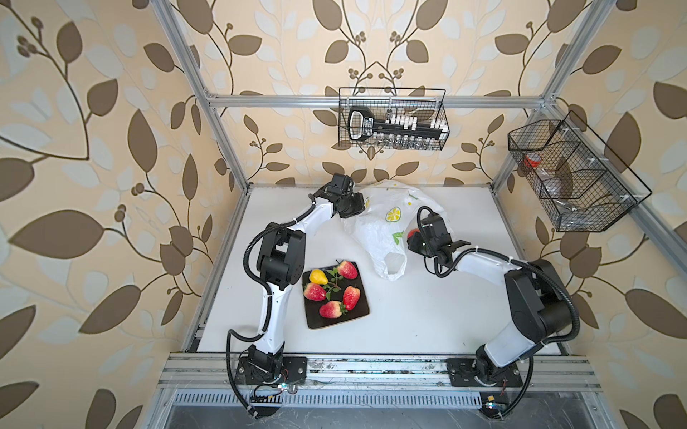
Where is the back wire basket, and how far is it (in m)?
(372, 123), 0.852 m
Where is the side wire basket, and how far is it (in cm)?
(583, 187), 73.9 cm
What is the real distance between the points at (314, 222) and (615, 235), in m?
0.80
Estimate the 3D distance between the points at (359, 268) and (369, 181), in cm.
45.9
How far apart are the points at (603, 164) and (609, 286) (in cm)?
32.9
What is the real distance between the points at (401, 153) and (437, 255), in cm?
56.6
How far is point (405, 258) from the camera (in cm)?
84.9
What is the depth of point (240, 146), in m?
1.11
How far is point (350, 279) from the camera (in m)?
0.92
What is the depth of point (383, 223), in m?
0.90
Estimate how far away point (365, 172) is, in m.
1.22
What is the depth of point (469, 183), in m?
1.25
